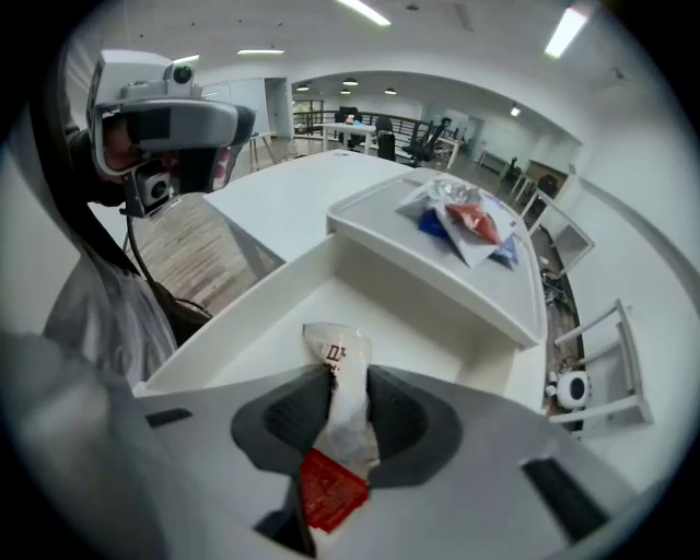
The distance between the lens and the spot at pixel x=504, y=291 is 9.3 centimeters.
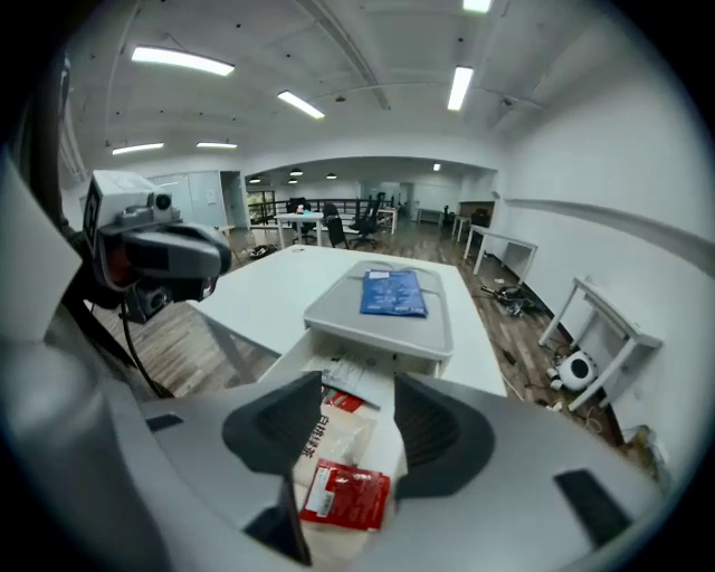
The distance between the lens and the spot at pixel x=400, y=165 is 436.7 centimeters.
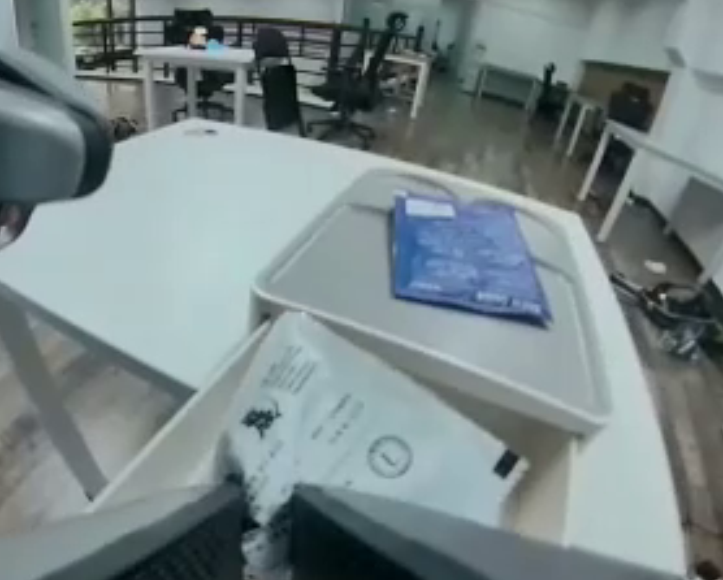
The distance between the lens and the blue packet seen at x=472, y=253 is 25.7 centimeters.
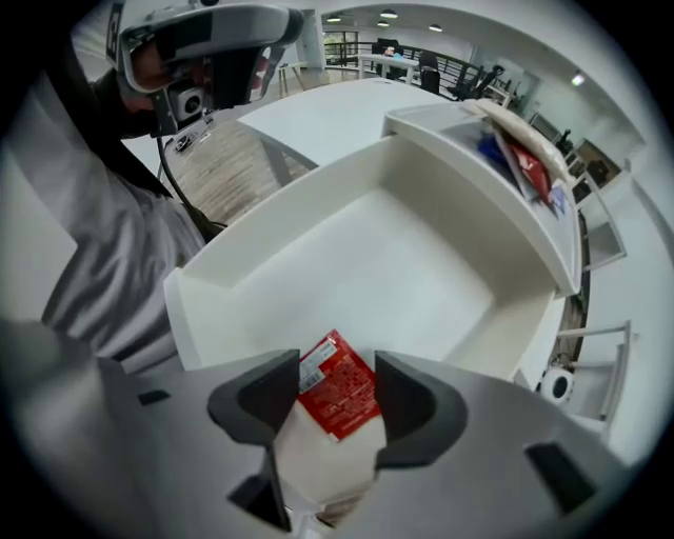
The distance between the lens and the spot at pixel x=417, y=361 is 7.9 centimeters.
